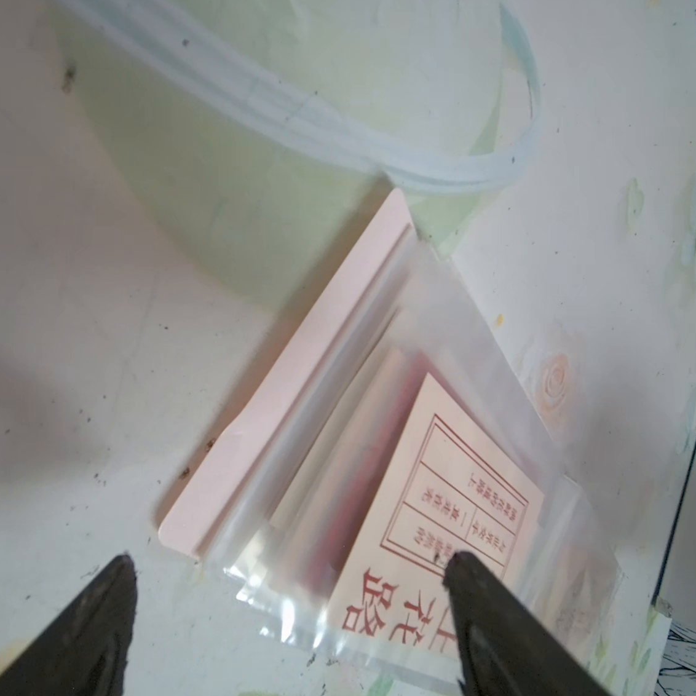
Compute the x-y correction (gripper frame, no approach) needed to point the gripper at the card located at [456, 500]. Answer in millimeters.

Move the gripper 77 mm to the right and 65 mm down.

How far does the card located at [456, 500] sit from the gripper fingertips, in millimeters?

The gap is 132 mm.

